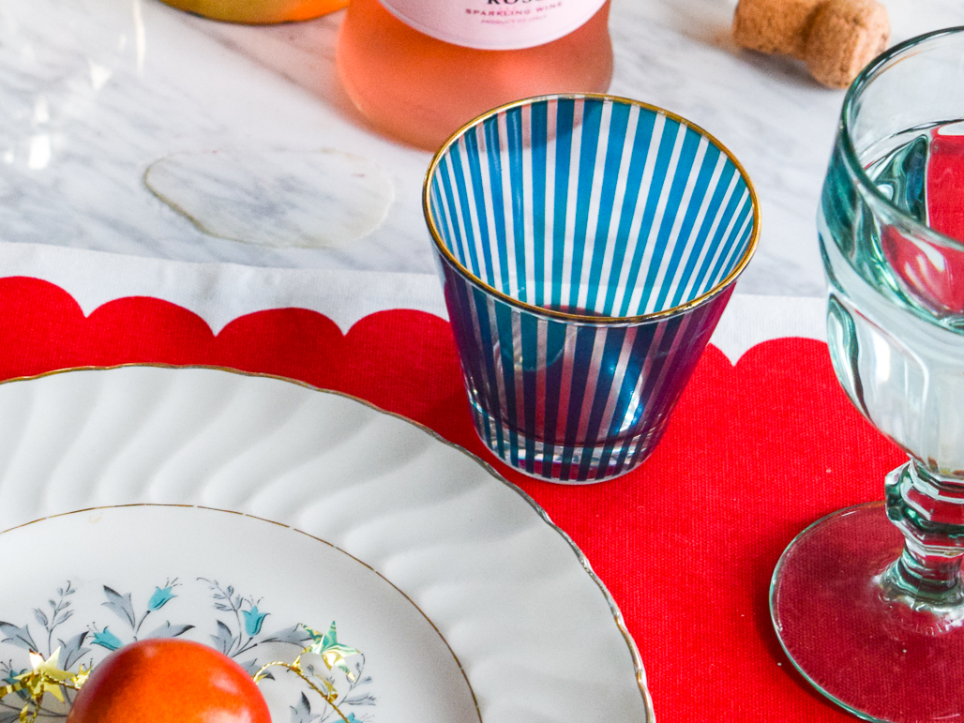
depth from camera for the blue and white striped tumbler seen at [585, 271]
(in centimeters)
73 centimeters from the camera.

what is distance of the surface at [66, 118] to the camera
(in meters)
Around 0.80 meters.

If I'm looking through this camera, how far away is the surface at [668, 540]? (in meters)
Roughly 0.67 meters.

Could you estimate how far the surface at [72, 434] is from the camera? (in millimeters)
Around 666 millimeters.

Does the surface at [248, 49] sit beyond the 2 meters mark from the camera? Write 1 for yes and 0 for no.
0

